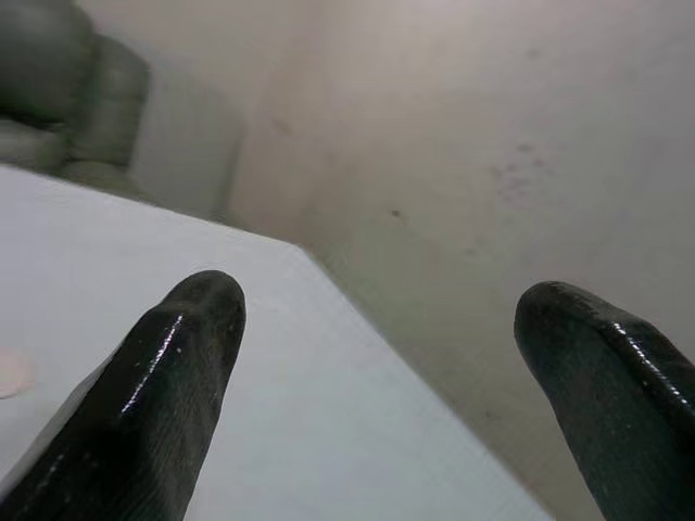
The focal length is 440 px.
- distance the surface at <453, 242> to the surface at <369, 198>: 24 centimetres
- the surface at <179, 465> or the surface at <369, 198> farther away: the surface at <369, 198>
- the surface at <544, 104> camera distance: 75 centimetres
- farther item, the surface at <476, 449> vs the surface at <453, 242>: the surface at <453, 242>
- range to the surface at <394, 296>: 84 centimetres
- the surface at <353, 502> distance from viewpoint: 25 centimetres
